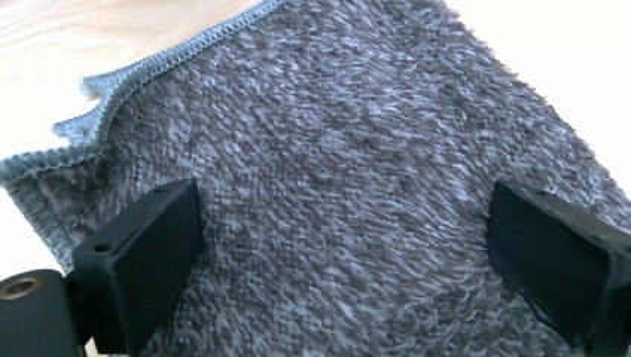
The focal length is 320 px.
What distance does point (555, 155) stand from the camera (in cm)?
9.5

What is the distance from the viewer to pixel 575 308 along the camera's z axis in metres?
0.065

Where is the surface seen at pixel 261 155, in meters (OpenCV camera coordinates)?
(-0.017, -0.007, 0.098)

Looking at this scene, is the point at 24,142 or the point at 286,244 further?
the point at 24,142

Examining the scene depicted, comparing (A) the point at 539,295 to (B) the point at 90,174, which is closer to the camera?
(A) the point at 539,295

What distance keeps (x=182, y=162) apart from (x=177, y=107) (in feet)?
0.066

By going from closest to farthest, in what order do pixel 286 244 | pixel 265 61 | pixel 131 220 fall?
pixel 131 220 < pixel 286 244 < pixel 265 61

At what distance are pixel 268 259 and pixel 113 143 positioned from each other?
6.1 centimetres

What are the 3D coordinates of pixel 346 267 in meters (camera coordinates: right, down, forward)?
(0.008, 0.024, 0.087)

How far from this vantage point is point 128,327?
0.200ft

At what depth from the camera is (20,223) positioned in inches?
4.13

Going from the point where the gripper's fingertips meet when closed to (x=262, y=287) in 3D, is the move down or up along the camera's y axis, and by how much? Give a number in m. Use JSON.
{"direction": "down", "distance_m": 0.021}

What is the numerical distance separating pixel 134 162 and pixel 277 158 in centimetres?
4.4

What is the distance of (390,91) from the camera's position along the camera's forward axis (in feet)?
0.343

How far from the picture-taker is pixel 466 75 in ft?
0.343

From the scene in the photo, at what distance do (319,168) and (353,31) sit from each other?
0.056 m

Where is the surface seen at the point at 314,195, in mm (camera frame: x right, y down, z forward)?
(0, 5, 93)

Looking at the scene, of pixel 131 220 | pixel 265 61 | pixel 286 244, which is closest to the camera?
pixel 131 220

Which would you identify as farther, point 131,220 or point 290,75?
point 290,75

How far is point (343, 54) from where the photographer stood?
0.111 m

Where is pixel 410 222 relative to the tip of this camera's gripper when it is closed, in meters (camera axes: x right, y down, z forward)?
(0.017, 0.005, -0.023)

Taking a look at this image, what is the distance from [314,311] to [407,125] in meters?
0.060

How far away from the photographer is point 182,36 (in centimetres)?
13.0

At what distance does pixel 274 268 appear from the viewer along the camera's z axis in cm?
8.7

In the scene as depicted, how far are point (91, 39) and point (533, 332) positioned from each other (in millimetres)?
181

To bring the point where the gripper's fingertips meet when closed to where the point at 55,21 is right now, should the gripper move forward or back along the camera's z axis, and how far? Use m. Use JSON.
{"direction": "forward", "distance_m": 0.021}

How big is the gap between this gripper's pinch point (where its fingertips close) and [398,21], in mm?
69
